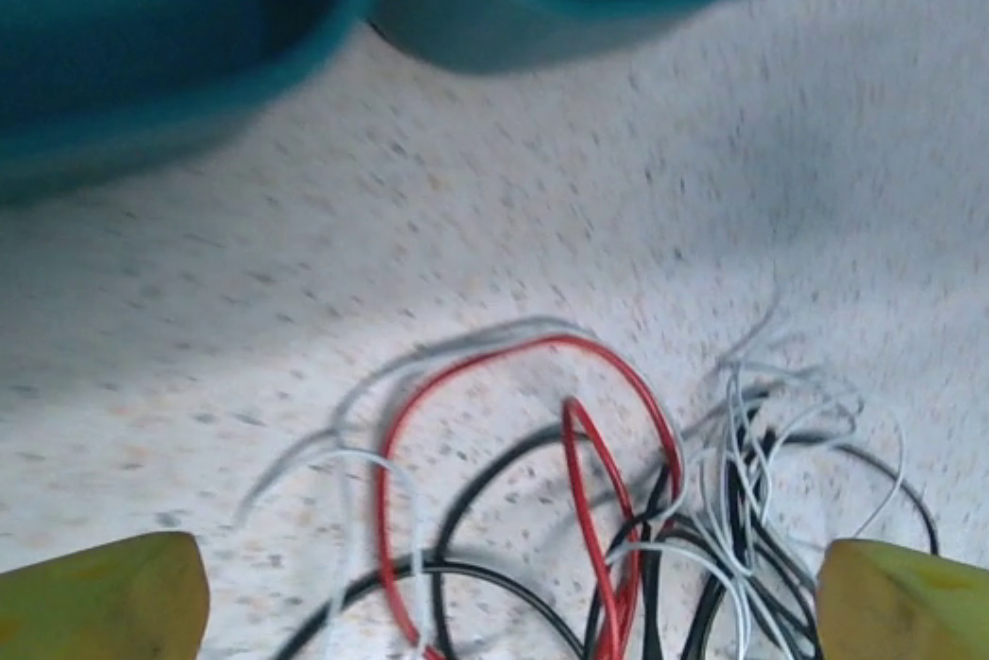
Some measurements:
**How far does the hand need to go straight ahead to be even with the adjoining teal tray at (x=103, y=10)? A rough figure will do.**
14 cm

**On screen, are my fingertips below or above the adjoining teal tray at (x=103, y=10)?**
below

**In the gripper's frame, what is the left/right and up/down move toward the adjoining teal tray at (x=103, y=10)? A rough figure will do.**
11 cm to the left, 6 cm up

